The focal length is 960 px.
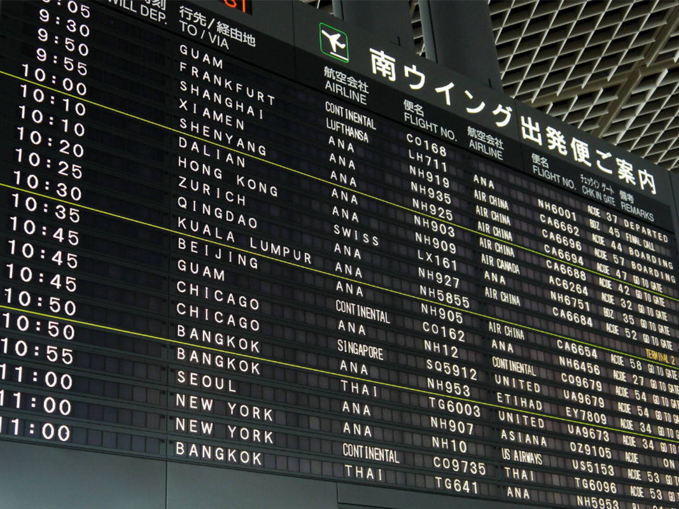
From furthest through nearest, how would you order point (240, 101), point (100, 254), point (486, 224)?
point (486, 224)
point (240, 101)
point (100, 254)

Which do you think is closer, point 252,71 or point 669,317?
point 252,71

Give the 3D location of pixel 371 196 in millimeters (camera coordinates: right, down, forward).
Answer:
(247, -447, 7403)

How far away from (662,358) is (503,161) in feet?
8.21

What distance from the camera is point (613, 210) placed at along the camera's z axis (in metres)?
9.59

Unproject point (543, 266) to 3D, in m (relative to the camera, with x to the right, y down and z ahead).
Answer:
(1.82, 0.11, 8.49)

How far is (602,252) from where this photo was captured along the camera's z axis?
9.20 m

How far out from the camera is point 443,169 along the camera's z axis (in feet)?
26.7

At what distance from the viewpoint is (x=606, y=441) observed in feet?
26.7

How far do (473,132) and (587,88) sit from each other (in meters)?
11.4

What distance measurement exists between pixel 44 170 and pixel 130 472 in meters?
1.83

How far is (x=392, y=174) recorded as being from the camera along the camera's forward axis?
770 centimetres

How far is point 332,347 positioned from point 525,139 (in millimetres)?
3620

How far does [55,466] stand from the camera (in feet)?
16.3

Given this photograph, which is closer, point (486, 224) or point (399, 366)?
point (399, 366)

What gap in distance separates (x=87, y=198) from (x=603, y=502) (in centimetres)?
487

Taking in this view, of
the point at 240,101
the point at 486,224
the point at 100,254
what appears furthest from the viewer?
the point at 486,224

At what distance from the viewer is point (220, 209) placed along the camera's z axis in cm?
634

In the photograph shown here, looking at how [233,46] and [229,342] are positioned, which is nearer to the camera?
[229,342]

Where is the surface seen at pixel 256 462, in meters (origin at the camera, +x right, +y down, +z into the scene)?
(-0.50, 1.26, 5.77)

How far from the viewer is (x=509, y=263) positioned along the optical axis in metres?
8.19

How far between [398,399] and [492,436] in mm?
982

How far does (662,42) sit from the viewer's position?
711 inches
